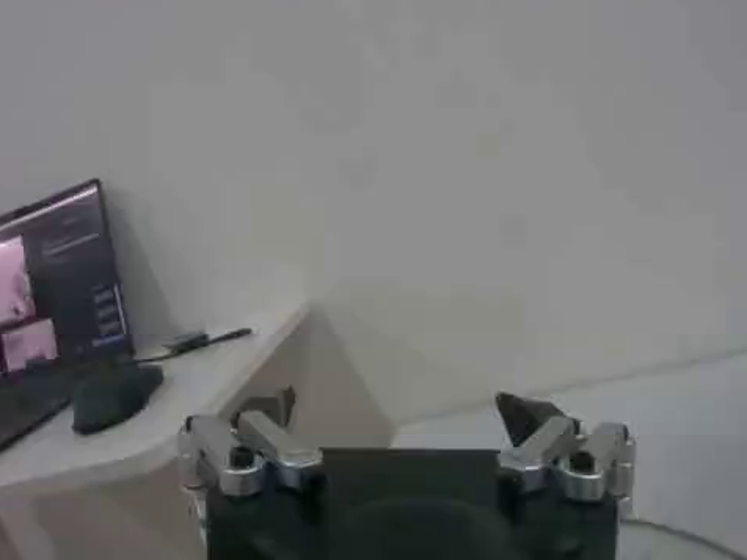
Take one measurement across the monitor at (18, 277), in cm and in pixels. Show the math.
Physical size ~ 23.8 cm
Endpoints: (4, 215), (39, 368)
Apparent size = sqrt((39 - 4)**2 + (368 - 215)**2) = 157 px
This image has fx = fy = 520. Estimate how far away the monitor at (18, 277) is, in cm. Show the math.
Distance = focal length * physical size / apparent size = 520 * 23.8 / 157 = 78.8 cm
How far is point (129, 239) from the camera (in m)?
0.75
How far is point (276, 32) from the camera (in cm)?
63.6
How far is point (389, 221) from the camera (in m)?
0.66
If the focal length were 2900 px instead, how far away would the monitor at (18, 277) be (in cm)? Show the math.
Distance = focal length * physical size / apparent size = 2900 * 23.8 / 157 = 439.6 cm
